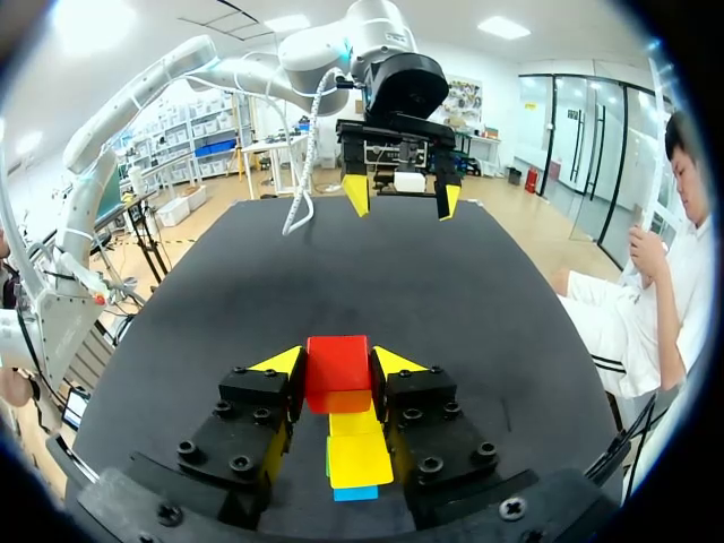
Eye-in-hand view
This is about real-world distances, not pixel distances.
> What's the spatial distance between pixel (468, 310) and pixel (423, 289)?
0.070 metres.
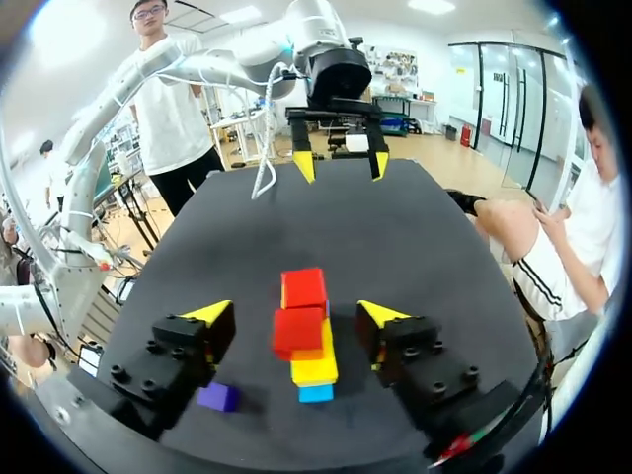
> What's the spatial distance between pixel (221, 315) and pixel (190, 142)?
0.882 metres.
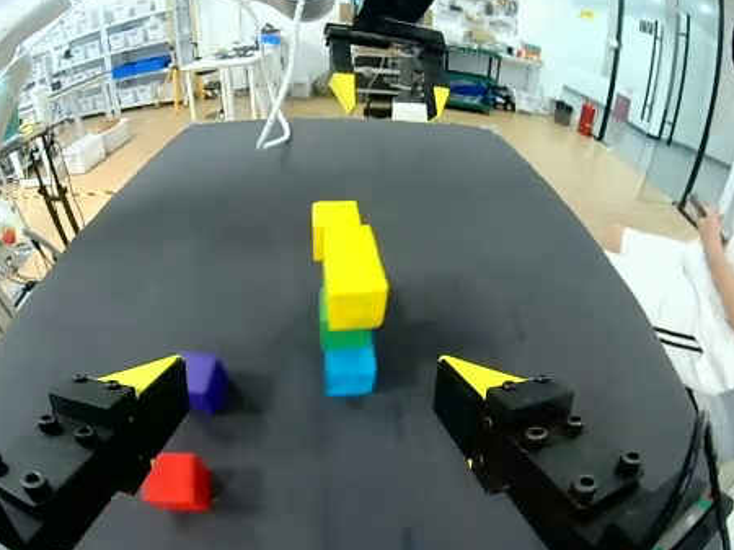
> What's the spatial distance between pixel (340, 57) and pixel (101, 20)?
5.114 metres.
